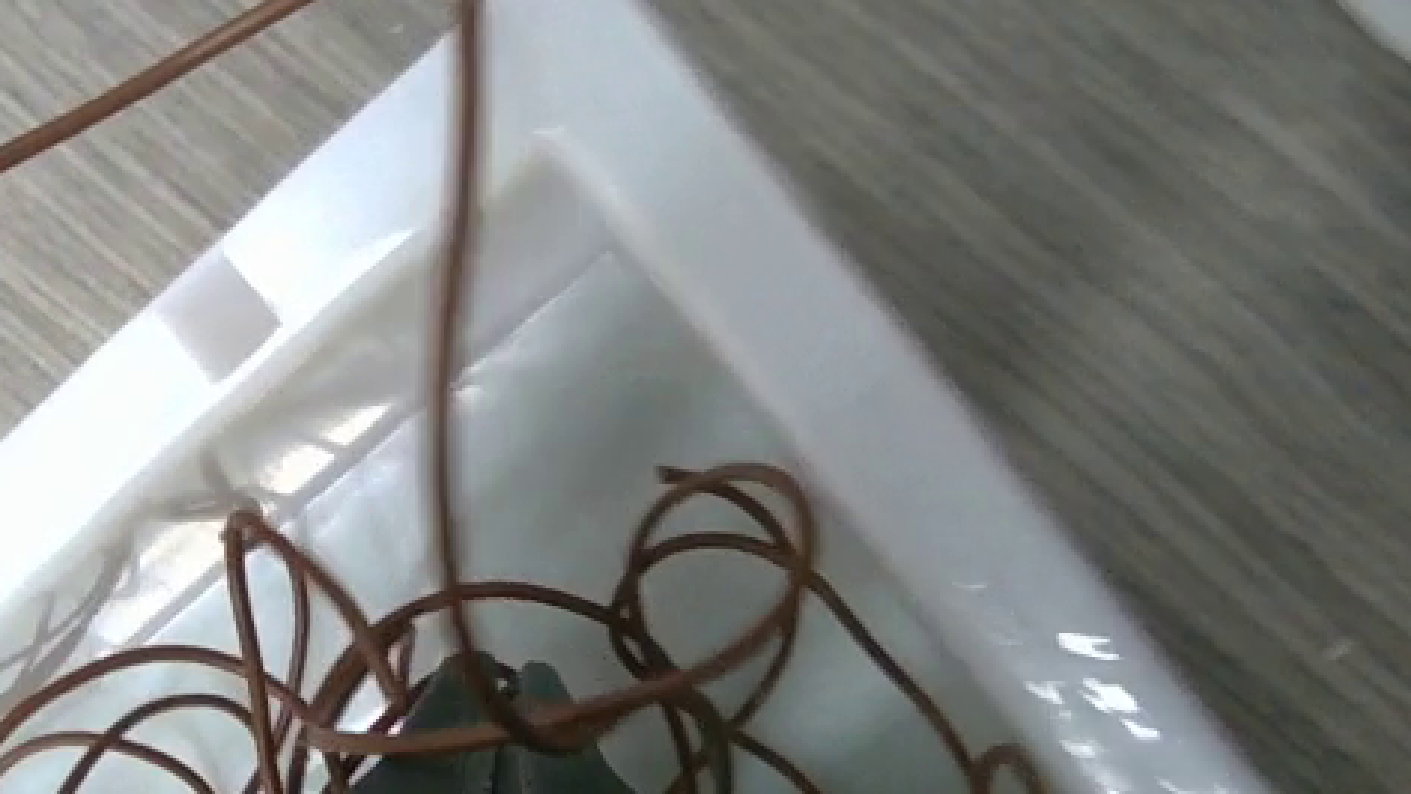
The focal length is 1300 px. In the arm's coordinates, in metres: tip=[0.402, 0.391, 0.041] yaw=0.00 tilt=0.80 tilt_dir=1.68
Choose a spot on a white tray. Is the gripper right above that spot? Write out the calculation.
White tray: pixel (687, 237)
Spot straight below the gripper: (513, 652)
Error right in the image ≈ 0.020 m
Error up in the image ≈ 0.042 m
Image right, in the arm's axes = (cos(yaw), sin(yaw)) = (cos(0.00), sin(0.00)) = (1.000, 0.000)
Image up, in the arm's axes = (-sin(yaw), cos(yaw)) = (0.000, 1.000)
Move = error right · image right + error up · image up = 0.020 · (1.000, 0.000) + 0.042 · (0.000, 1.000) = (0.020, 0.042) m
Target = tip + move = (0.402, 0.391) + (0.020, 0.042) = (0.422, 0.433) m
Distance to move = √(0.020² + 0.042²) = 0.047 m
Lined up (within 0.02 m)? 0.047 ≥ 0.02, so no
